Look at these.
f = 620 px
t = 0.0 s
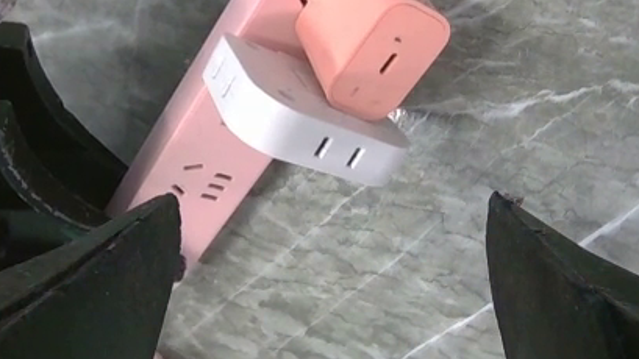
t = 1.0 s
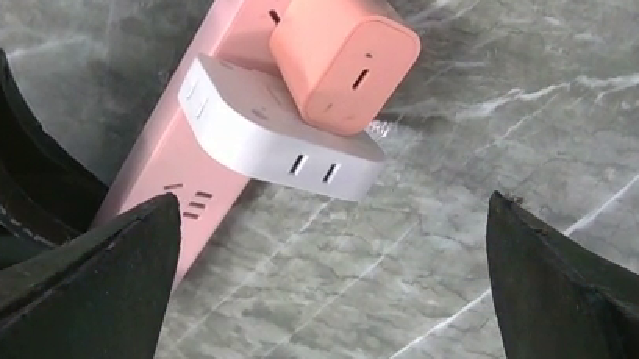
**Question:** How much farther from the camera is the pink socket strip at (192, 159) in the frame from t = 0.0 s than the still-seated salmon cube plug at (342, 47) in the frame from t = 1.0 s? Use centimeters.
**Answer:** 6 cm.

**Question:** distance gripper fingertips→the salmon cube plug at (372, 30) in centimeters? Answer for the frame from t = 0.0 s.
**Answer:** 6 cm.

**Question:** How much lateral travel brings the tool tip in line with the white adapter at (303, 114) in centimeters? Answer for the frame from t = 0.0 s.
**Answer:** Left: 1 cm.

